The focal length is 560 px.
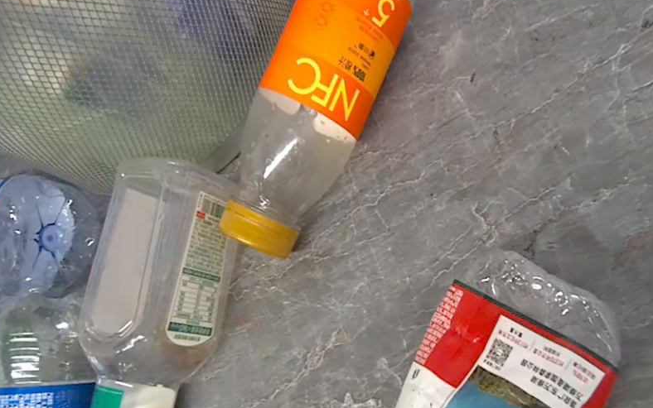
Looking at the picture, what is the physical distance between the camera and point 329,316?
305 millimetres

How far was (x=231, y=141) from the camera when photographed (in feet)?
1.21

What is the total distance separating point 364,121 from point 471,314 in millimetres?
127

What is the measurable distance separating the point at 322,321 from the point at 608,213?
157mm

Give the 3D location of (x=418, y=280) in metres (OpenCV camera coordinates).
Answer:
(0.050, 0.038, 0.283)

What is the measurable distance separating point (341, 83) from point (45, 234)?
0.735 ft

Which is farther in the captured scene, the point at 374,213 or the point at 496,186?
the point at 374,213

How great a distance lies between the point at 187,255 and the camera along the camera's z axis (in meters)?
0.31

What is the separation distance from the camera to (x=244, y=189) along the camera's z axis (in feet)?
1.03

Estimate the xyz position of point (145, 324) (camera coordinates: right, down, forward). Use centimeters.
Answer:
(-8.7, 5.8, 29.8)

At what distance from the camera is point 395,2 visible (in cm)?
30.1

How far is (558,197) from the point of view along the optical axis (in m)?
0.26

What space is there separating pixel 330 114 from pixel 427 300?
102 millimetres

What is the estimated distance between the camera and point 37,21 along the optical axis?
0.27 meters

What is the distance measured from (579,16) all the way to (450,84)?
7.6 centimetres

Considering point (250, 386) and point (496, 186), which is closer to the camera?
point (496, 186)

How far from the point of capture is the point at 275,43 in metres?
0.36

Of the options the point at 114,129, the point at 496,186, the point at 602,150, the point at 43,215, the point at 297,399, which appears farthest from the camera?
the point at 43,215

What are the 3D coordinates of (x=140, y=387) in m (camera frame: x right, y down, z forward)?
(-0.093, 0.091, 0.306)

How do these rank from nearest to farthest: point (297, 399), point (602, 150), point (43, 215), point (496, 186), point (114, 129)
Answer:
point (602, 150) < point (496, 186) < point (297, 399) < point (114, 129) < point (43, 215)

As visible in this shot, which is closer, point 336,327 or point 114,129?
point 336,327

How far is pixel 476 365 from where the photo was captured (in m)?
0.22

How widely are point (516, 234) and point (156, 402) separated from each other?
20.7 cm
